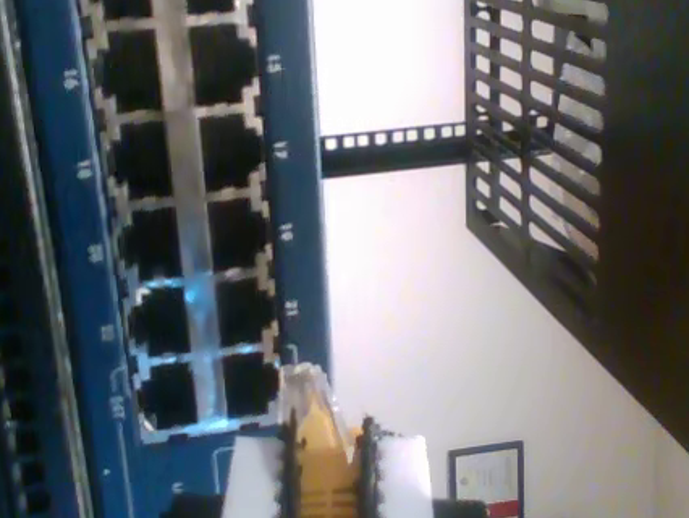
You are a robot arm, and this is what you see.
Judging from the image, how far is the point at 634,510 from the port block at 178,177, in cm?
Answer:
From the point at 634,510 to the port block at 178,177 it is 408.2 cm.
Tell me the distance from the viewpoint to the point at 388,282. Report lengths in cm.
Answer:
From the viewpoint of this photo, the point at 388,282 is 340.2 cm away.
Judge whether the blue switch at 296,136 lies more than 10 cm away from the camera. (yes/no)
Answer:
yes
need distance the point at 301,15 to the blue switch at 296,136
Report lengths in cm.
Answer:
The segment joining the point at 301,15 and the blue switch at 296,136 has a length of 1.9 cm.
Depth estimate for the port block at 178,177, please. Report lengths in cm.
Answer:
The distance from the camera to the port block at 178,177 is 15.7 cm.
